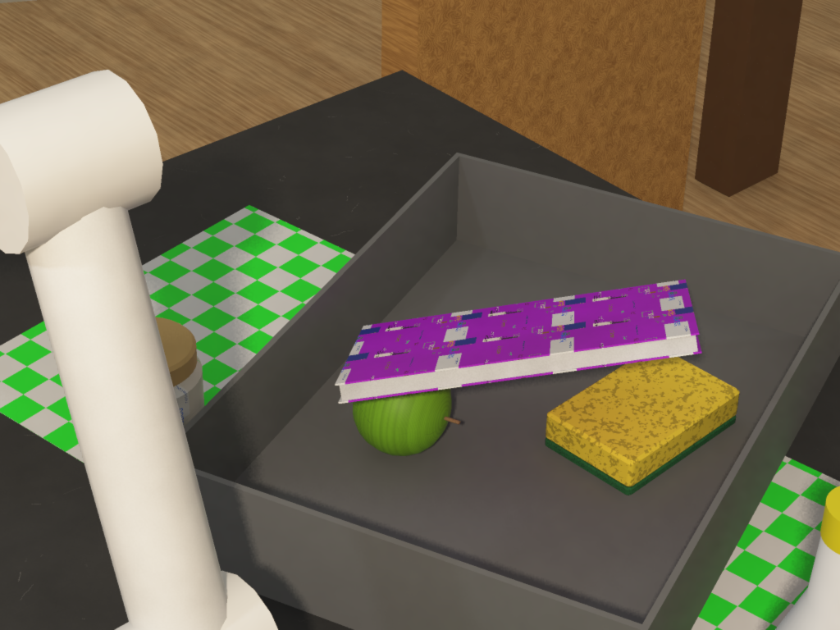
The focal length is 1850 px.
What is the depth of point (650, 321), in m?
1.08
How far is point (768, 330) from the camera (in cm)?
129.5
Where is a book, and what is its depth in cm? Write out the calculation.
Pixel: (521, 341)
Edge pixels: (344, 366), (694, 316)
Span in pixels = sqrt((694 - 344)**2 + (366 - 316)**2) = 354 px
Actual span ~ 20.8 cm
Distance = focal length * actual span / span in pixels = 1850 * 20.8 / 354 = 108.7 cm
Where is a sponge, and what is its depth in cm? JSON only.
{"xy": [641, 421], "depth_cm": 116.3}
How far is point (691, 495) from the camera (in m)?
1.15
